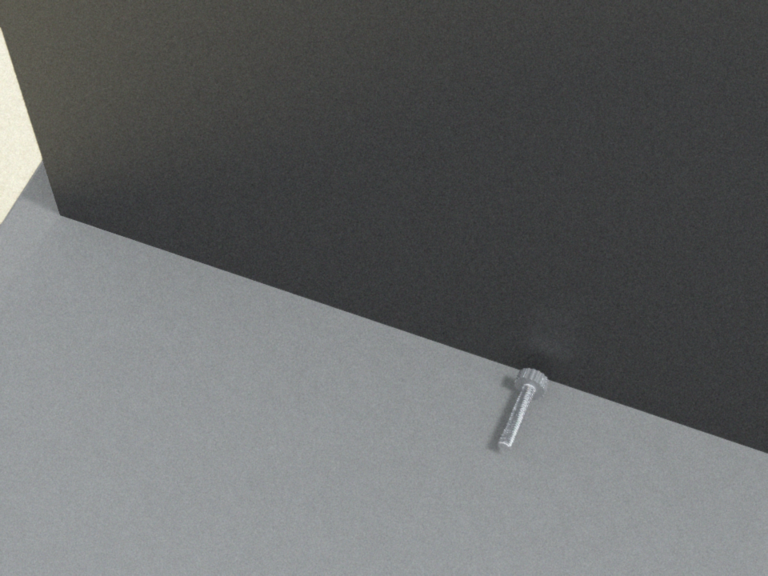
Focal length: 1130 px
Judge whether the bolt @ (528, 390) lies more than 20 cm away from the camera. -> Yep.
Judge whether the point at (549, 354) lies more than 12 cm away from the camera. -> Yep.
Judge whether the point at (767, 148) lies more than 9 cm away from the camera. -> Yep.
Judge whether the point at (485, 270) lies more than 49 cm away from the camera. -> Nope.
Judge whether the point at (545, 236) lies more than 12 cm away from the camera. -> Yep.
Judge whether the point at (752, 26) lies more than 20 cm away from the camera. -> Nope.
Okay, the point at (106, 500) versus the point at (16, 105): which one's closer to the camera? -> The point at (106, 500).
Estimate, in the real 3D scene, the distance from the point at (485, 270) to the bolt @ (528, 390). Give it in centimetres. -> 3.1 cm.
